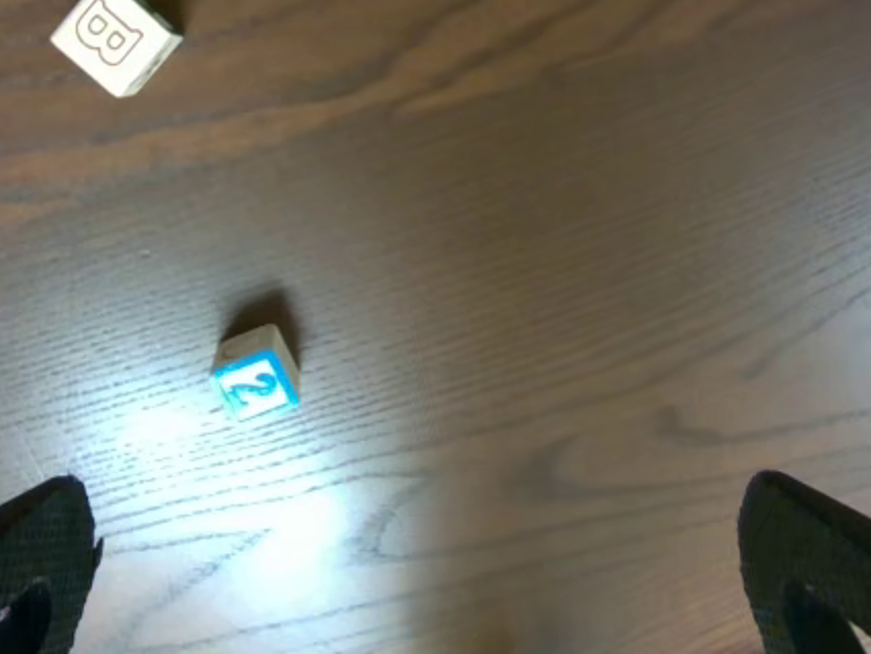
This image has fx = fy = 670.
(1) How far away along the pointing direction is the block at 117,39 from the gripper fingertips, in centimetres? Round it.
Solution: 17 cm
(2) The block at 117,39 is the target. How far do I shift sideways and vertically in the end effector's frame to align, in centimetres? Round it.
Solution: left by 10 cm, up by 5 cm
